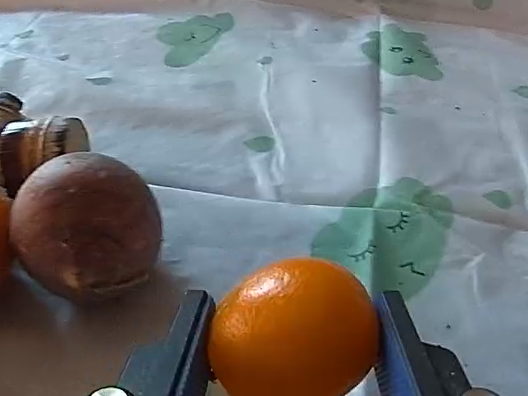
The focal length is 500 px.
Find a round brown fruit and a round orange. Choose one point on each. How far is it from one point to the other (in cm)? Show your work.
Round brown fruit: at (84, 218), depth ≈ 13.5 cm
Round orange: at (293, 336), depth ≈ 9.7 cm
Offset in the image plane ≈ 6.2 cm
Depth offset = 13.5 - 9.7 = 3.8 cm
Straight-line distance = √(offset in the image plane² + depth offset²) = √(6.2² + 3.8²) = 7.3 cm
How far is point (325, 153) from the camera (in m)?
0.21
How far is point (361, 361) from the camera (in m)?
0.10
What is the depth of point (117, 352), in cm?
14.4
